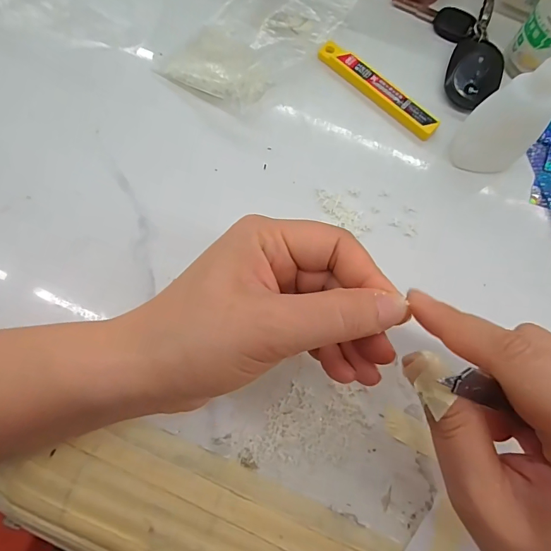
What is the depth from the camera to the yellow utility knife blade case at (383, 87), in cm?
28.0
